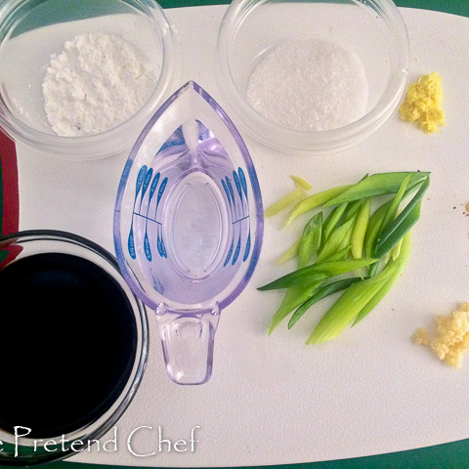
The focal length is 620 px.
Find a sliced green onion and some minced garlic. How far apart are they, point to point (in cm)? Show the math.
Sliced green onion: at (317, 273), depth ≈ 23.3 cm
Minced garlic: at (452, 334), depth ≈ 23.3 cm
Difference across the image ≈ 5.6 cm
Depth difference = 23.3 - 23.3 = 0.0 cm
Straight-line distance = √(difference across the image² + depth difference²) = √(5.6² + 0.0²) = 5.6 cm
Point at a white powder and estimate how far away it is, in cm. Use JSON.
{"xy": [309, 85], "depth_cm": 24.4}
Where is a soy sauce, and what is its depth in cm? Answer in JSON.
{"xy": [47, 343], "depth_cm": 22.0}
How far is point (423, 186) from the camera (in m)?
0.24
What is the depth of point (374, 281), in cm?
23.7
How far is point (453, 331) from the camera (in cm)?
23.4
